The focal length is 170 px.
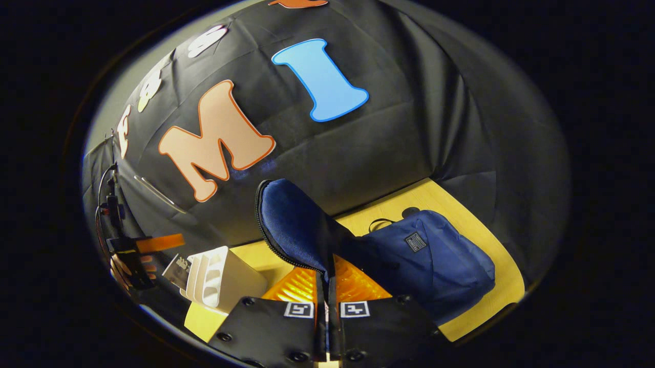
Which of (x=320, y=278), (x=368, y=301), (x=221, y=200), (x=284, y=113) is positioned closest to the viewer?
(x=368, y=301)

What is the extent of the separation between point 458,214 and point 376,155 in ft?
0.954

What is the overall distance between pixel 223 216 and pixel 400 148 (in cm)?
65.9

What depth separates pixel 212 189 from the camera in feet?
1.477

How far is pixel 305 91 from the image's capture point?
0.319 meters

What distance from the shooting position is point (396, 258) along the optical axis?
248 millimetres

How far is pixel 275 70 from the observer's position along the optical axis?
289mm

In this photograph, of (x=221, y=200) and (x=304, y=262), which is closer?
(x=304, y=262)

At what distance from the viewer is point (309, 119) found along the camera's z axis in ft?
1.167

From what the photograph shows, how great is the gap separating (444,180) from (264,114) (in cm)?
57.6

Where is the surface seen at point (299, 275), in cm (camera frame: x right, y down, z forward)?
(-2.0, 7.2, 9.6)

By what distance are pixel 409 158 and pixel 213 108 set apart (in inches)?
22.97

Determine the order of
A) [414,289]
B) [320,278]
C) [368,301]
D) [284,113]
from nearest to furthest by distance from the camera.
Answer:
[368,301]
[320,278]
[414,289]
[284,113]

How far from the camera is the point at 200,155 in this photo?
0.384m

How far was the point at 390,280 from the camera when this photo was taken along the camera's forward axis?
213 millimetres

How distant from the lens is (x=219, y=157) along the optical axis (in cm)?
39.1

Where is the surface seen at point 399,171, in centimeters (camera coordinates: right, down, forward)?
(21.8, -4.3, 45.9)

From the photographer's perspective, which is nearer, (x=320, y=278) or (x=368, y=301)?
(x=368, y=301)

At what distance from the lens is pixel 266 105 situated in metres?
0.329

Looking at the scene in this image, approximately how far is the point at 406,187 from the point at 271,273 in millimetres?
571

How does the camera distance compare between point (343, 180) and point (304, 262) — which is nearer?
point (304, 262)

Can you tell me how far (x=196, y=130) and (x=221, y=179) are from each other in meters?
0.197

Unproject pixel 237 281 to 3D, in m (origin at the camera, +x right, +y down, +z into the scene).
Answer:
(-0.232, 0.281, 0.301)
